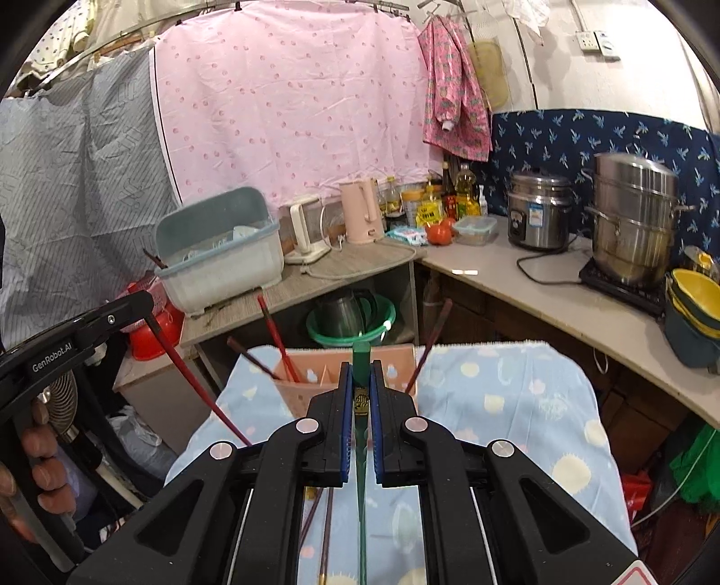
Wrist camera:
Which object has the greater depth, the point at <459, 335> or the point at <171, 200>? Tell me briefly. Farther: the point at <459, 335>
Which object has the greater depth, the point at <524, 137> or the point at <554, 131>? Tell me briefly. Farther: the point at <524, 137>
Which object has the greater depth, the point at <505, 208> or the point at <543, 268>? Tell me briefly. Farther: the point at <505, 208>
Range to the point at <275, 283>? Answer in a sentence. The camera is 84.5 centimetres from the point at <275, 283>.
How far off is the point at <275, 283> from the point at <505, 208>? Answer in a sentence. It's about 112.5 centimetres.
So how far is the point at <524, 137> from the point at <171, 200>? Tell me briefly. Just about 139.1 centimetres.
